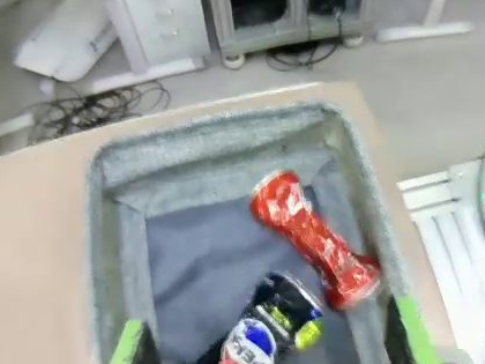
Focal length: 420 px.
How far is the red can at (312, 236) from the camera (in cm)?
34.1
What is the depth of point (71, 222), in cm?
39.2
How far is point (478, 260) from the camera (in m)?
0.49
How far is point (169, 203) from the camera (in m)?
0.38
